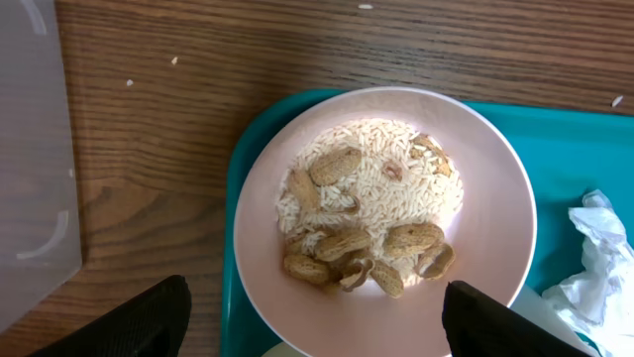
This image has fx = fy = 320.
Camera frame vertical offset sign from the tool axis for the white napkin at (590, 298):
down
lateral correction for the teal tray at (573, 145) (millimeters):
132 right
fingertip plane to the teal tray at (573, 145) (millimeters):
85
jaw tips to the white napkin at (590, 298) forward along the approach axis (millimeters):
42
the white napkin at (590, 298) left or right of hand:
right
